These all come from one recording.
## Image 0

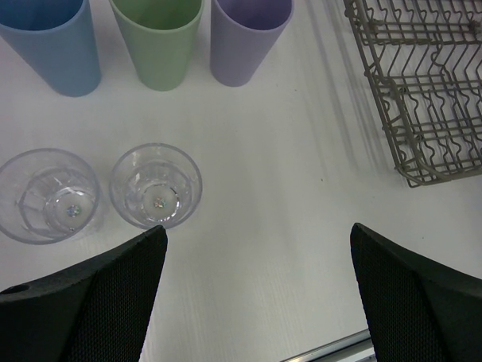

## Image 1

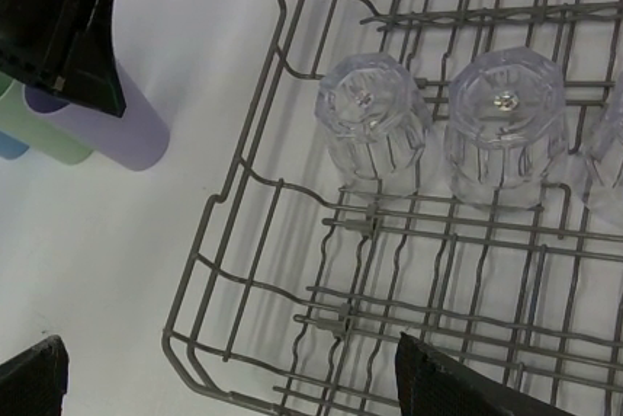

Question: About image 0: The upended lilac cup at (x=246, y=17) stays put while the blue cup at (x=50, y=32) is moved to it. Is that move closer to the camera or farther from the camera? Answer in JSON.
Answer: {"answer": "farther"}

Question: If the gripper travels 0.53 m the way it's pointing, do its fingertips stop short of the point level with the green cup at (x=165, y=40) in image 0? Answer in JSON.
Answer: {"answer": false}

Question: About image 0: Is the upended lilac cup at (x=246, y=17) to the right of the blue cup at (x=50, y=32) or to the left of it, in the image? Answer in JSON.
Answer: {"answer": "right"}

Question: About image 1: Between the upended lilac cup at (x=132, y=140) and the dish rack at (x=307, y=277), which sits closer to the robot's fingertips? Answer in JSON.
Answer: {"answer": "dish rack"}

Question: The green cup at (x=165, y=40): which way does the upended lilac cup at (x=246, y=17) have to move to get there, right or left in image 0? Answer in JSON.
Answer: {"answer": "left"}

